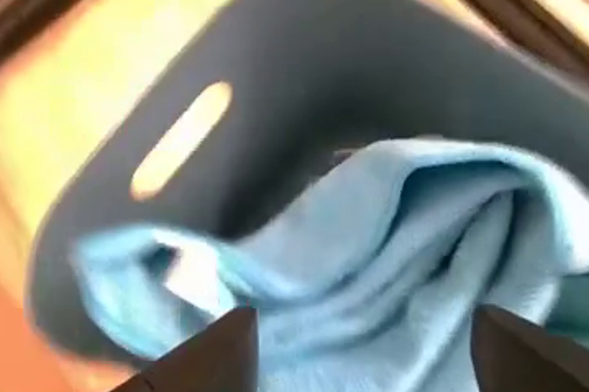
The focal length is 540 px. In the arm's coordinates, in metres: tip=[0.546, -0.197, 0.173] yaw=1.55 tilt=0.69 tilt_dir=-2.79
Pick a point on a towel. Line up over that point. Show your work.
Towel: pixel (394, 302)
Going straight down, the gripper lands at: (417, 351)
Offset right in the image ≈ -0.008 m
Offset up in the image ≈ 0.018 m
Image right, in the arm's axes = (cos(yaw), sin(yaw)) = (cos(1.55), sin(1.55)) = (0.021, 1.000)
Image up, in the arm's axes = (-sin(yaw), cos(yaw)) = (-1.000, 0.021)
Move = offset right * image right + offset up * image up = -0.008 * (0.021, 1.000) + 0.018 * (-1.000, 0.021) = (-0.018, -0.008) m
Target = tip + move = (0.546, -0.197) + (-0.018, -0.008) = (0.528, -0.205) m
Length of the move = sqrt((-0.018)^2 + (-0.008)^2) = 0.01970 m
Lined up to begin with (within 0.02 m)? 0.01970 < 0.02, so yes
